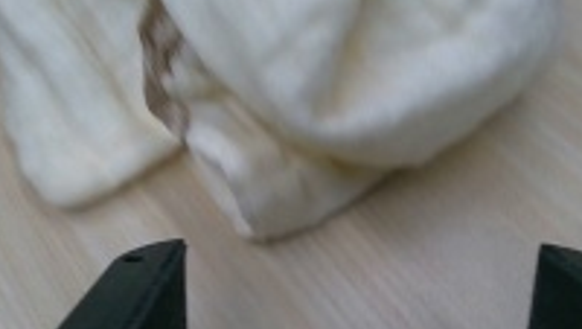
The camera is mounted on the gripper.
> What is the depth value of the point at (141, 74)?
15.4 centimeters
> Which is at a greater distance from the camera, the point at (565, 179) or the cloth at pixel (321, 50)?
the point at (565, 179)
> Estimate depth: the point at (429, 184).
13.7 centimeters
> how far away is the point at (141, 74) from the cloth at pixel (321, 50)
5.8 centimeters
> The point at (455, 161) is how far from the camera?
14.0 centimeters
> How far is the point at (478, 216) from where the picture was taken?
13.2 centimeters
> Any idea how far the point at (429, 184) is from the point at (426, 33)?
3.3 centimeters
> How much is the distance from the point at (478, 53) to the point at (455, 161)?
2.9 centimeters
